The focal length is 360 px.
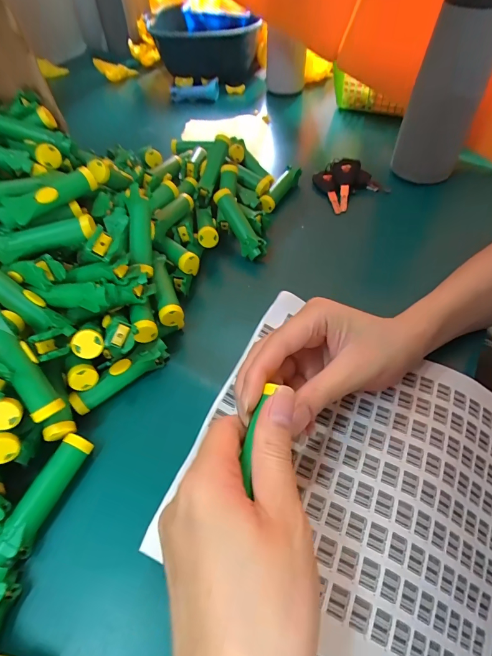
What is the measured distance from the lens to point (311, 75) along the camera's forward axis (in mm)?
673

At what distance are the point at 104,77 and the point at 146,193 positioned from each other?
603mm

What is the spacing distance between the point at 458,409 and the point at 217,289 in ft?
0.83

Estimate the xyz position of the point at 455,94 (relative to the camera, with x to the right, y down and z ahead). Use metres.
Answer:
(0.226, -0.251, 0.390)

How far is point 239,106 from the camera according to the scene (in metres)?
0.65

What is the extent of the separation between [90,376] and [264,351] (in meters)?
0.14

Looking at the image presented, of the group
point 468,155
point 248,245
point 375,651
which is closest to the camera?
point 375,651

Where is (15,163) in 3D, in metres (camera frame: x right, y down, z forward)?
(-0.203, -0.145, 0.319)

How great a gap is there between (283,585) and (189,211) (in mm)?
340

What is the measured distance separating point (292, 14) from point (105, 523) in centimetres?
59.3

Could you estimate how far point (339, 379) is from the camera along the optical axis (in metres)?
0.21

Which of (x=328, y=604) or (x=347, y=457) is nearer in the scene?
(x=328, y=604)

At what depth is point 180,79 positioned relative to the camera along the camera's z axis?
2.224 ft

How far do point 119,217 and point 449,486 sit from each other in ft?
1.08

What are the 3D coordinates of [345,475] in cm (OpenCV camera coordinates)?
(6.5, 9.7, 23.8)

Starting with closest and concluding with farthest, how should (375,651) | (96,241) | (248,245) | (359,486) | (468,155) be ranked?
1. (375,651)
2. (359,486)
3. (96,241)
4. (248,245)
5. (468,155)

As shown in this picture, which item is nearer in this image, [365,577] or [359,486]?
[365,577]

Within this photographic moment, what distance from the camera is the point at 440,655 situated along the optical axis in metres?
0.20

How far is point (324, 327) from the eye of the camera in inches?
9.07

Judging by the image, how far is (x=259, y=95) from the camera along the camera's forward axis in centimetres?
68.2

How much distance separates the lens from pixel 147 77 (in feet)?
2.52

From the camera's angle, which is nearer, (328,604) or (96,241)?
(328,604)

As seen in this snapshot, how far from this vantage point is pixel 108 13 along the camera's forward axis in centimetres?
76.3
